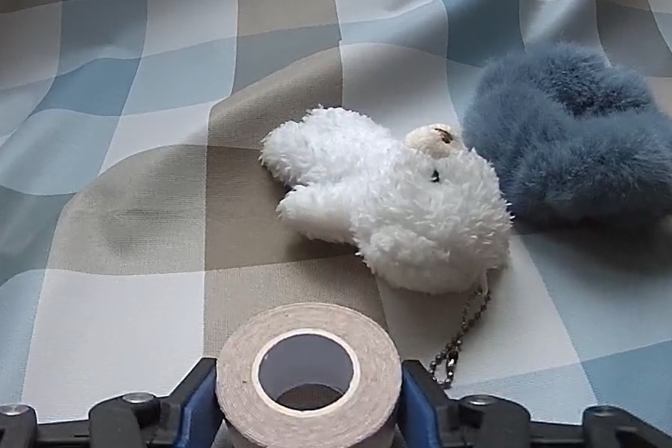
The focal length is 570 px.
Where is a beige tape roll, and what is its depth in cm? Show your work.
Position in the image: (306, 377)
Edge pixels: (218, 398), (397, 398)
Span in the image = 397 - 218 = 179 px
Physical span ≈ 4.1 cm
Distance = focal length · physical span / span in the image = 570 · 4.1 / 179 = 13.1 cm
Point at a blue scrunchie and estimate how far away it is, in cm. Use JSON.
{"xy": [579, 145], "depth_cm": 19.4}
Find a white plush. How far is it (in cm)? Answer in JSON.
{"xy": [425, 221], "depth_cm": 17.2}
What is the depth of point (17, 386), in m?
0.171
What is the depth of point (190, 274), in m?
0.208
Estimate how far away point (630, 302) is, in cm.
19.1
